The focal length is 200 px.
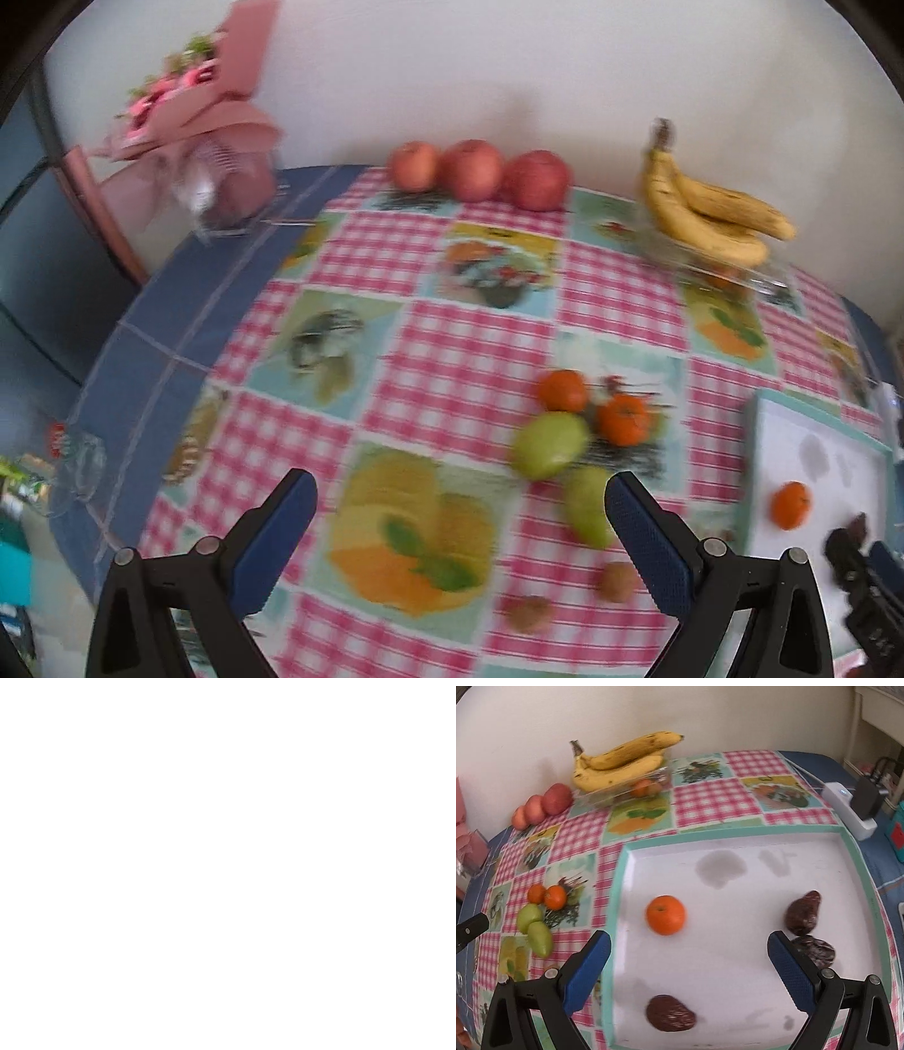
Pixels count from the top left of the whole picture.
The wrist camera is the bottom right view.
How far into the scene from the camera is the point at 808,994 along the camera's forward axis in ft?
0.171

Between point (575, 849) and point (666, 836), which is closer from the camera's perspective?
point (666, 836)

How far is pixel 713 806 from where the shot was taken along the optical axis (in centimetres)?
27.9

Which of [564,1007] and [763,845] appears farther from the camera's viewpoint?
[763,845]

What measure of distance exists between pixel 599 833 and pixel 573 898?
4.62 inches

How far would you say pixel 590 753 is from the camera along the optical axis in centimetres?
37.7

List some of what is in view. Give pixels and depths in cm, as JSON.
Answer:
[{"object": "tray", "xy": [621, 913], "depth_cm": 20.5}, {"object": "orange", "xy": [665, 914], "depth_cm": 17.1}]

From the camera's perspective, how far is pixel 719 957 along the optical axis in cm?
17.0

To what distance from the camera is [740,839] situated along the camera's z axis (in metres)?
0.224

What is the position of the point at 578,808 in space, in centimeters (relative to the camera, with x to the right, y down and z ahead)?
(-23.5, -14.1, 39.1)

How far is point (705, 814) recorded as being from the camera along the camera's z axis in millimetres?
272

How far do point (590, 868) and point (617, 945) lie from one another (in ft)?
0.438

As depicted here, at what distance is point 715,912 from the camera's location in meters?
0.195

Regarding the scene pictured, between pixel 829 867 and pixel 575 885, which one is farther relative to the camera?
pixel 575 885

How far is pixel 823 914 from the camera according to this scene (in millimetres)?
165

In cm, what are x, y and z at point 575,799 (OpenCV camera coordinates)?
(-26.9, -17.7, 42.2)

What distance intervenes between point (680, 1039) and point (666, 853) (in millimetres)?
215

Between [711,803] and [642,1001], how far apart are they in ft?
0.912
